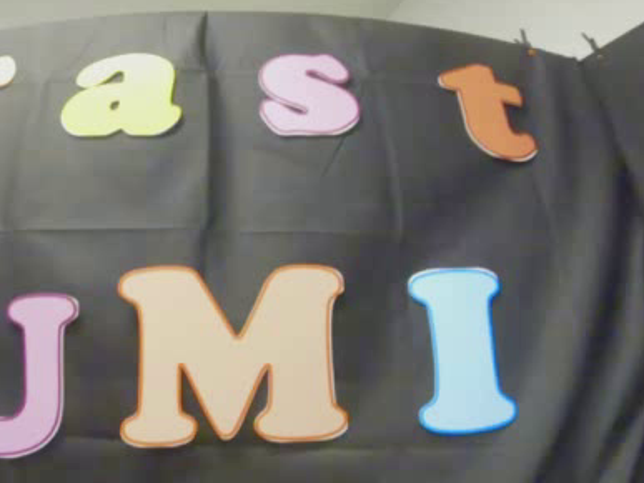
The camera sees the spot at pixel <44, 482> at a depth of 28.2 inches.
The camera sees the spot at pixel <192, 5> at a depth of 56.0 inches.
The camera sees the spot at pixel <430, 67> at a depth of 44.4 inches.
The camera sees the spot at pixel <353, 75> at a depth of 43.0 inches.
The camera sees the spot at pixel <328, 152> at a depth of 39.9 inches.
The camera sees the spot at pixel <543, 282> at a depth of 38.2 inches.
